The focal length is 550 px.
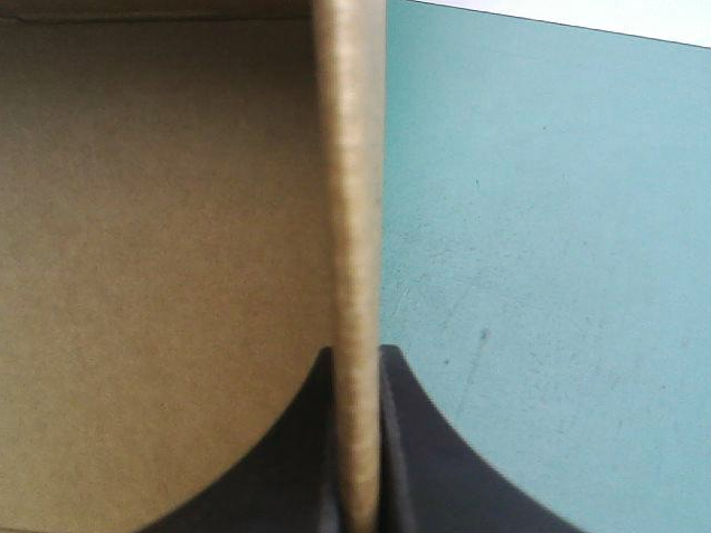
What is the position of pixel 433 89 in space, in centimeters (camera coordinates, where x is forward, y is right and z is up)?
(55.8, 7.9, 18.1)

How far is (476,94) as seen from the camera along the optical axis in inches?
21.67

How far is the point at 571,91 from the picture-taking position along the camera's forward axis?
21.31 inches

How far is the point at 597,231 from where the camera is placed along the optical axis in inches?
18.76

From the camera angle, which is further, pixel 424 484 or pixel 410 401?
pixel 410 401

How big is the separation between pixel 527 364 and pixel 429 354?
0.075m

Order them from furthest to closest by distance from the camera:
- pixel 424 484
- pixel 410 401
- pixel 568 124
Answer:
pixel 568 124 > pixel 410 401 > pixel 424 484

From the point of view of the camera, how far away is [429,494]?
0.069 metres

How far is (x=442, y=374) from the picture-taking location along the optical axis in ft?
1.440

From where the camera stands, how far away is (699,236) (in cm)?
46.6

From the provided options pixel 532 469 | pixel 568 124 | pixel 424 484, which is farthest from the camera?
pixel 568 124

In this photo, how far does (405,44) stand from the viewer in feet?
1.930

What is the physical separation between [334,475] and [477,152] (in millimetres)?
482

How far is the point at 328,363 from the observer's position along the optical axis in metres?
0.109

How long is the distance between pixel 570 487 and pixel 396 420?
36.6cm

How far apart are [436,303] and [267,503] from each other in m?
0.405

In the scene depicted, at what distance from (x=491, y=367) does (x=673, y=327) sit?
0.144 meters

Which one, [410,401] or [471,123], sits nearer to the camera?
[410,401]

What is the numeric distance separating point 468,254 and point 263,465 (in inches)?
16.51

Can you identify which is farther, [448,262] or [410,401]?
[448,262]

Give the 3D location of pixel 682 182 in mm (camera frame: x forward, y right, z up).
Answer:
(488, 287, 74)

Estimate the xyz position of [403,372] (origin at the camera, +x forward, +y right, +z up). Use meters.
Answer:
(0.105, 0.009, -0.020)

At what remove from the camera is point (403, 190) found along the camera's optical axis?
0.512m
